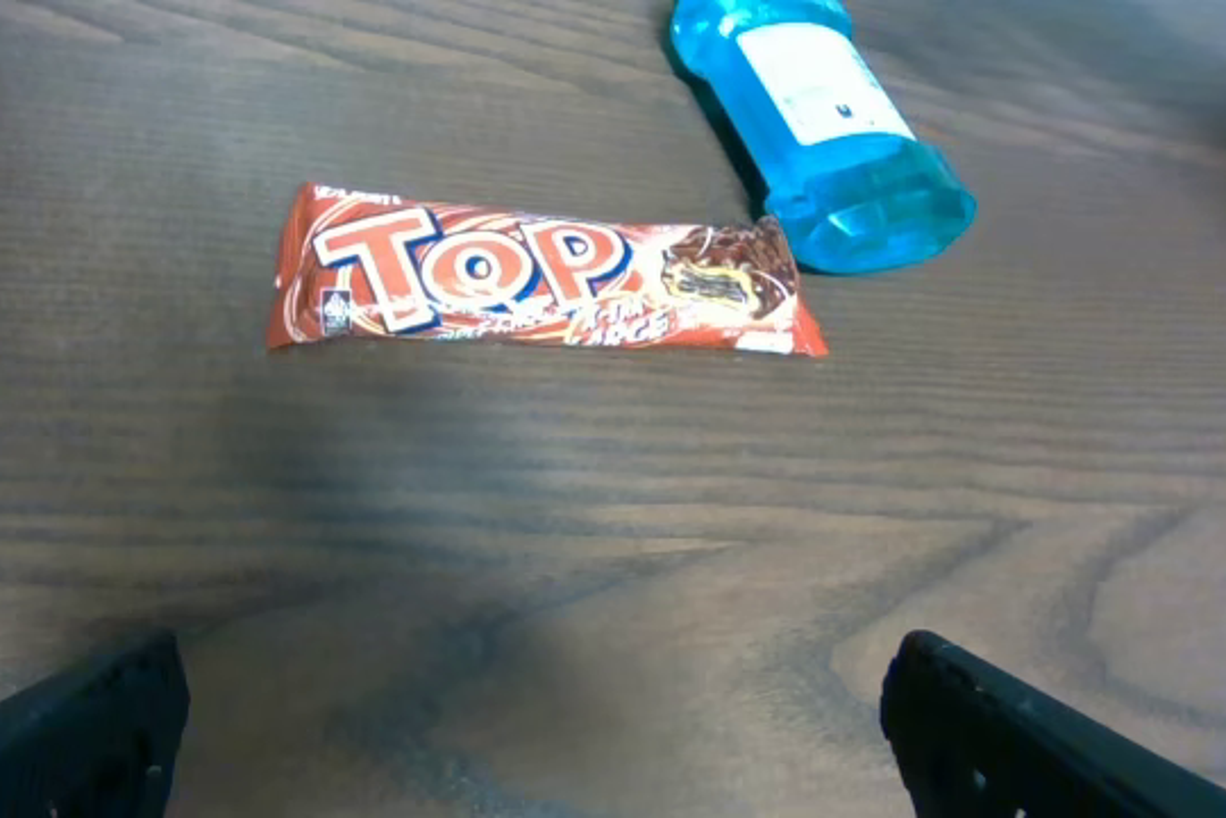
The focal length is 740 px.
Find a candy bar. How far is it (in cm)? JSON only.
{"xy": [400, 269], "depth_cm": 20.7}
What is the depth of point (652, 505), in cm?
21.4
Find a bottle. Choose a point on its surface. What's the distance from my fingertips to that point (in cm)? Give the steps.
Where the fingertips would meet: at (522, 671), depth ≈ 9.5 cm
Bottle: at (870, 201), depth ≈ 24.7 cm
Forward = object depth − fingertip depth = 24.7 − 9.5 = 15.2 cm
Right of the fingertips ≈ 11.6 cm
Down from the fingertips ≈ -10.4 cm
Total distance = √(forward² + right² + down²) = √(15.2² + 11.6² + (-10.4)²) = 21.8 cm
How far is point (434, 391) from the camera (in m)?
0.211
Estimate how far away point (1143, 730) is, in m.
0.222
